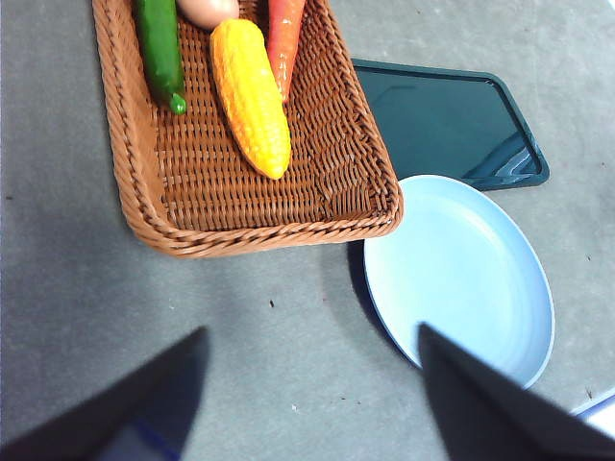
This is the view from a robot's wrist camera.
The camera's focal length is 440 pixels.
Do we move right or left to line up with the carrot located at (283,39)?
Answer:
left
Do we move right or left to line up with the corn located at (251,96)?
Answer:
left
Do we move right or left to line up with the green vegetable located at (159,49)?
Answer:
left
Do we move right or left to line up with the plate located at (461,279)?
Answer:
right
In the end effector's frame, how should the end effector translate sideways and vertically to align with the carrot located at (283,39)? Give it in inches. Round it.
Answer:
1 inch left, 4 inches up.
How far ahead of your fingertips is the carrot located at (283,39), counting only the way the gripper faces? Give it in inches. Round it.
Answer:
12 inches forward.
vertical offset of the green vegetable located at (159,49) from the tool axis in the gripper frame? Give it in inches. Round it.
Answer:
3 inches up.
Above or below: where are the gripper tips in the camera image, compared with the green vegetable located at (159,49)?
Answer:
The gripper tips appear below the green vegetable located at (159,49) in the camera image.
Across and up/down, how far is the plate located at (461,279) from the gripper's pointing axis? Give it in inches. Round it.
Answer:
Shift 5 inches right and 4 inches down.
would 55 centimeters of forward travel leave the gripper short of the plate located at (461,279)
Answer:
no
